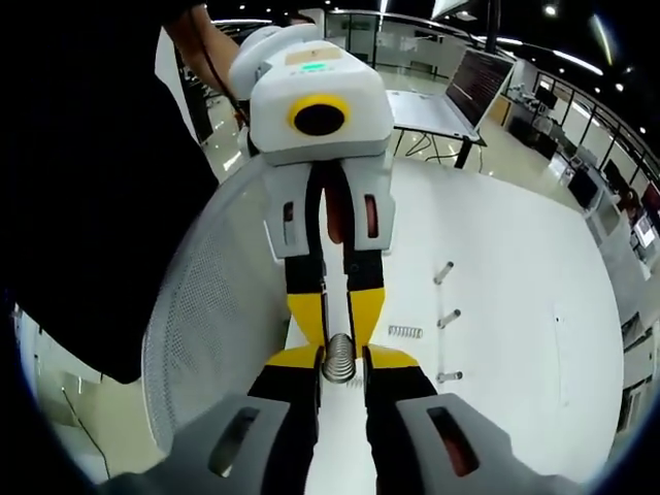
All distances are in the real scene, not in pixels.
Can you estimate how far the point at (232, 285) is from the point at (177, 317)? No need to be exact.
12 centimetres
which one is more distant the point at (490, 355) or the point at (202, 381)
The point at (490, 355)
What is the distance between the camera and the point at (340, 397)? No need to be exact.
26 centimetres
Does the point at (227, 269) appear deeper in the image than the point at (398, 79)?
No
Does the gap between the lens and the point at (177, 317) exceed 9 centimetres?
Yes
